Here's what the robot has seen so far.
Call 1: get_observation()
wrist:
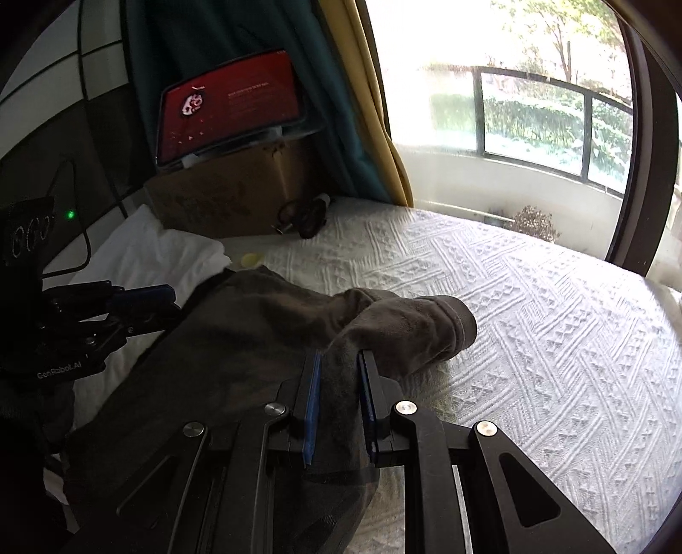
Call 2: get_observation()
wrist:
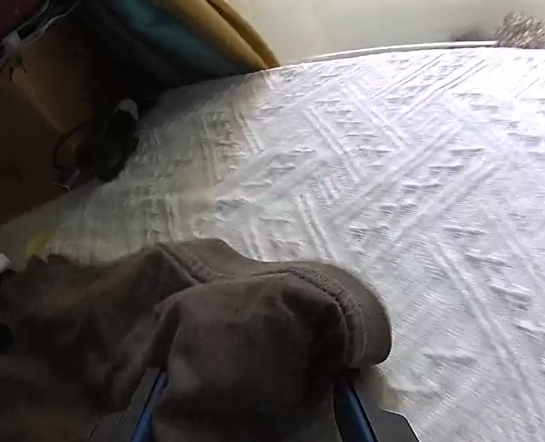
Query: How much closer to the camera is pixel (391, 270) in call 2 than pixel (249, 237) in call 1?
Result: 8.7 in
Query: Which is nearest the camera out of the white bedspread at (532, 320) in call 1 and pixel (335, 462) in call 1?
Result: pixel (335, 462) in call 1
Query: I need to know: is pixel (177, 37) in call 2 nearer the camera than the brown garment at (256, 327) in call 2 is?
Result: no
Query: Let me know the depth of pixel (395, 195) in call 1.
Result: about 14.9 in
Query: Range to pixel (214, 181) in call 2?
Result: about 9.9 in
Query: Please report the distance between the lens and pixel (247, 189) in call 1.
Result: about 12.8 in
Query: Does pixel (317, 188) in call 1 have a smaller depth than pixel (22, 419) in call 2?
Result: no
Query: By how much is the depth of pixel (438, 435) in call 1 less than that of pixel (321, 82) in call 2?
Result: 9.0 in
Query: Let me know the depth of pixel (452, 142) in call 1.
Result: about 56.9 in
